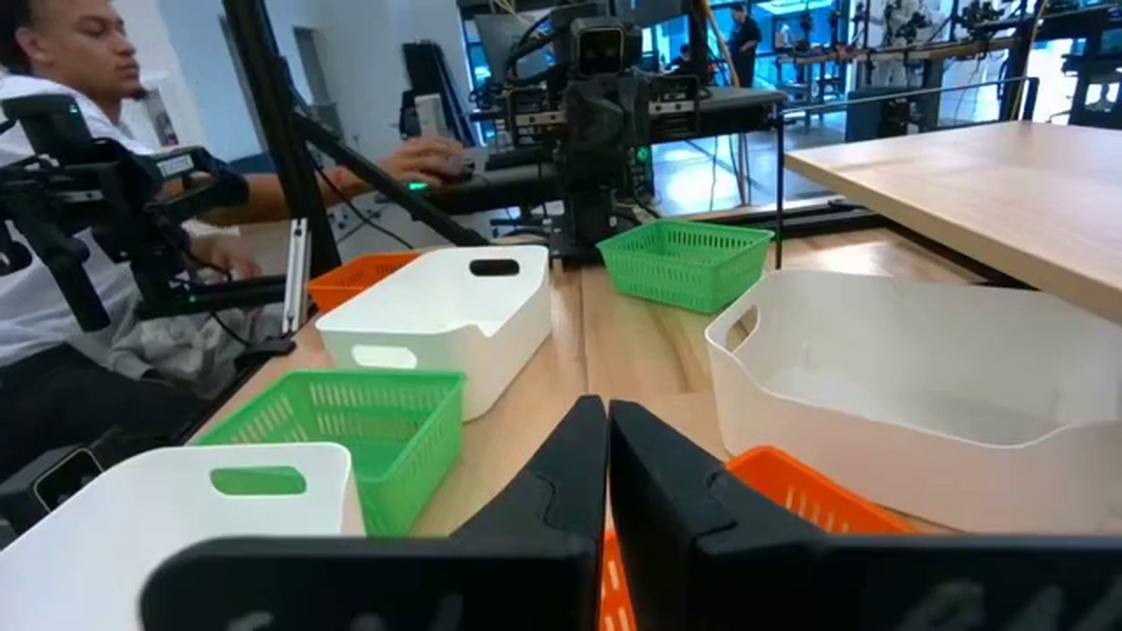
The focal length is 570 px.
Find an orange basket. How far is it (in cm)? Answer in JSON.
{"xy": [333, 290], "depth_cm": 64.5}
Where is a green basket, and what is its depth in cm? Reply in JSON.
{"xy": [388, 412], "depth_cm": 41.2}
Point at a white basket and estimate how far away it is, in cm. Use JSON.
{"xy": [933, 388], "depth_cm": 39.3}
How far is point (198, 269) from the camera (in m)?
0.820
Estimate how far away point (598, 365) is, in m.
0.491
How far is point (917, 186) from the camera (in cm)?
33.2
